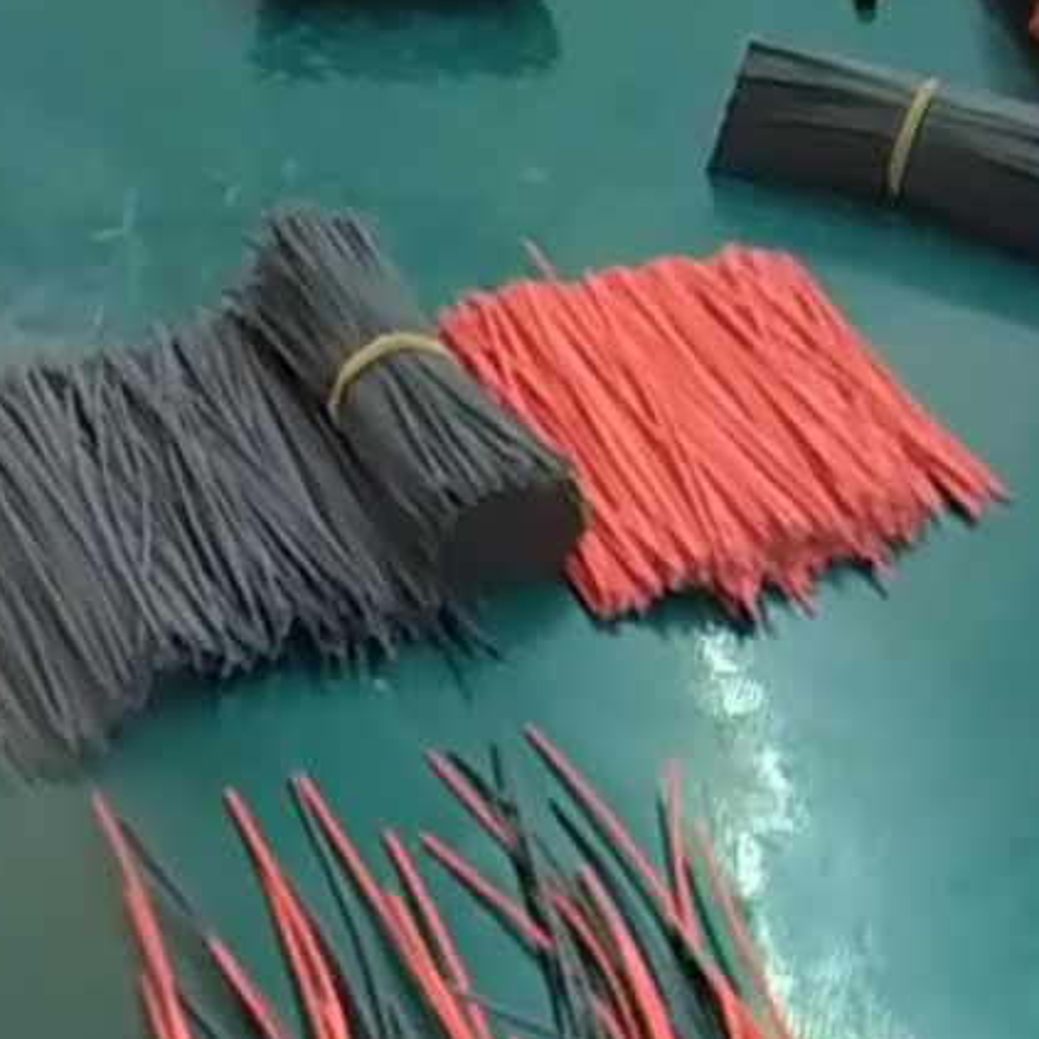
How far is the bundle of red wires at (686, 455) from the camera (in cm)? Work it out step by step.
Edges: (628, 264), (804, 603)
Physical span: about 9.7 cm
Span in the image = sqrt((804 - 628)^2 + (603 - 264)^2) = 382 px
Focal length: about 1730 px
Distance from the camera = focal length * physical span / span in the image = 1730 * 9.7 / 382 = 43.9 cm
